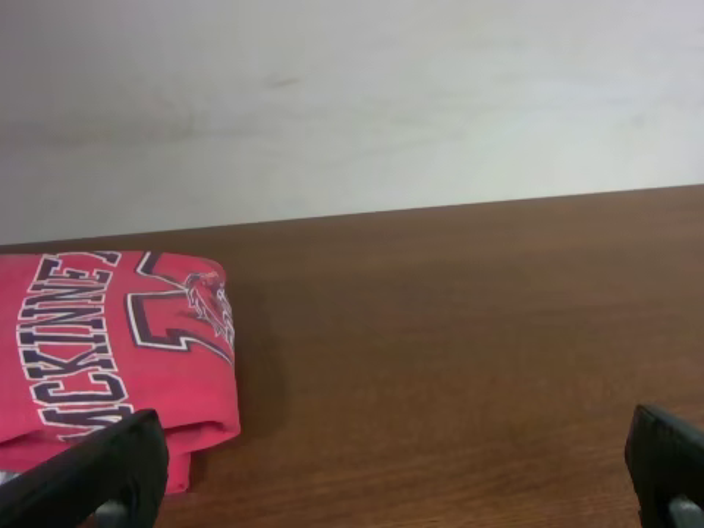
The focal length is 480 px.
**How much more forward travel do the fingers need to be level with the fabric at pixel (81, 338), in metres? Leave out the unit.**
0.163

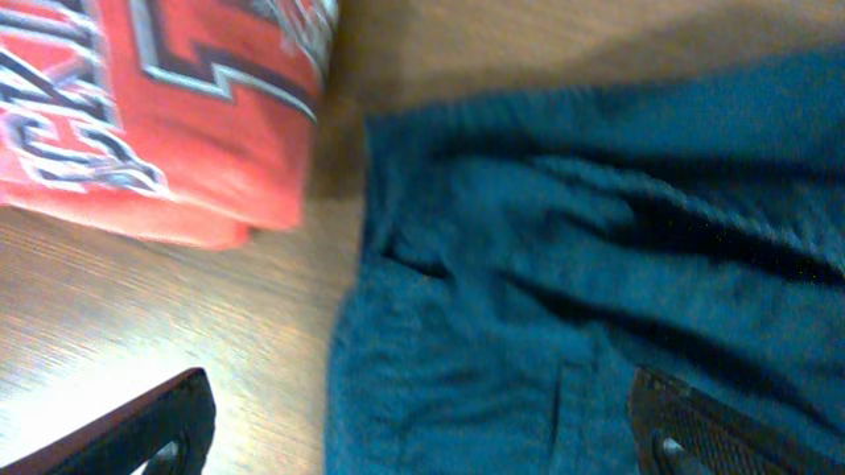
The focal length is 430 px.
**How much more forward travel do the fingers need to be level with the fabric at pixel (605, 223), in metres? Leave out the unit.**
0.098

